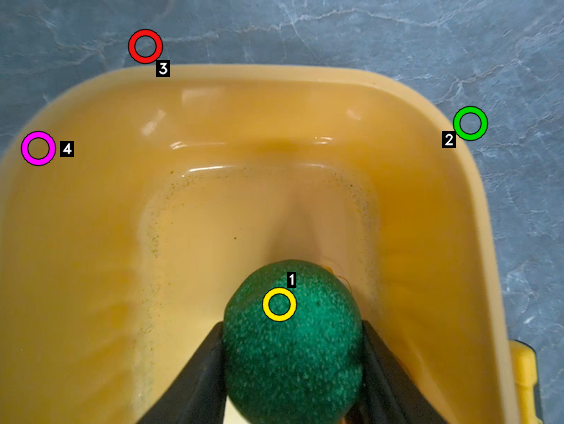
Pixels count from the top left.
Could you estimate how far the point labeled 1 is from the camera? 3.1 in.
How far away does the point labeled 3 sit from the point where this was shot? 6.0 in.
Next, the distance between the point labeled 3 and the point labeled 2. 8.6 in.
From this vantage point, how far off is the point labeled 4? 3.2 in.
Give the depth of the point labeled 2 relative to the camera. 6.1 in.
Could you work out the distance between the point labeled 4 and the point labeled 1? 3.7 in.
